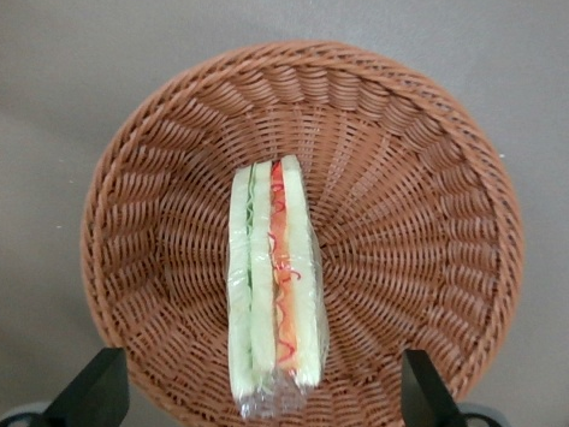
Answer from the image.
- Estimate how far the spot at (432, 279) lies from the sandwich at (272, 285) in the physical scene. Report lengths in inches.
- I get 5.6 in.
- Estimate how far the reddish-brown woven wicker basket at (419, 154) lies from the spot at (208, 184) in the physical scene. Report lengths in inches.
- I get 6.0 in.
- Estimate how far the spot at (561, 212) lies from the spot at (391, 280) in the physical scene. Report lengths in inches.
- I get 5.5 in.
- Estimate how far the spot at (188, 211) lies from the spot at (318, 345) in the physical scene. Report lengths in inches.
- I get 5.9 in.
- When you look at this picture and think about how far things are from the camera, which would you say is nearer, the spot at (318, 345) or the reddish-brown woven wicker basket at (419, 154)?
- Pretty sure it's the spot at (318, 345).
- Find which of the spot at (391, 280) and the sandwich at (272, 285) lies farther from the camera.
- Looks like the spot at (391, 280).
